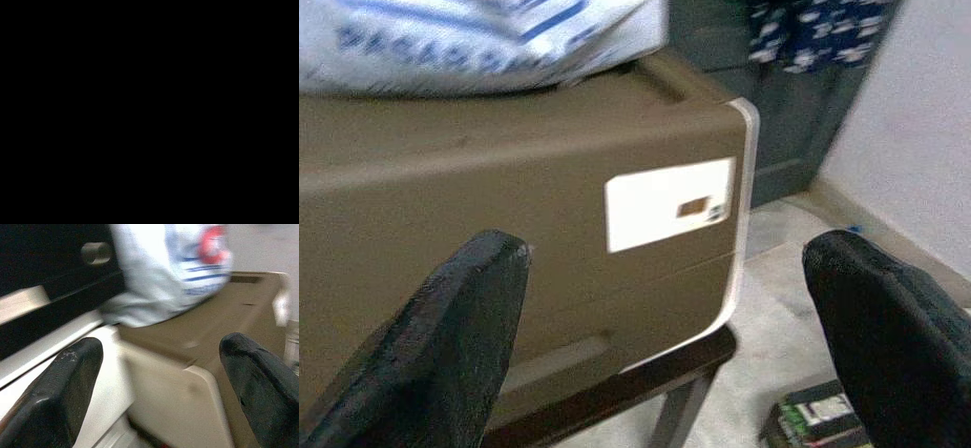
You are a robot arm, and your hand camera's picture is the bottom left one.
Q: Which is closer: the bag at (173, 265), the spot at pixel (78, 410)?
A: The spot at pixel (78, 410).
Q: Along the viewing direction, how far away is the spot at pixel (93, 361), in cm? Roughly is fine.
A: 8 centimetres.
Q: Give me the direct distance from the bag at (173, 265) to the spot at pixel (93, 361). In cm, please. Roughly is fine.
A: 26 centimetres.
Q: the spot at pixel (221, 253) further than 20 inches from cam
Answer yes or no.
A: No.
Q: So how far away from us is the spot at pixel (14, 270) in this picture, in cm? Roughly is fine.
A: 17 centimetres.
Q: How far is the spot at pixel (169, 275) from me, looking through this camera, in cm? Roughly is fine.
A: 30 centimetres.
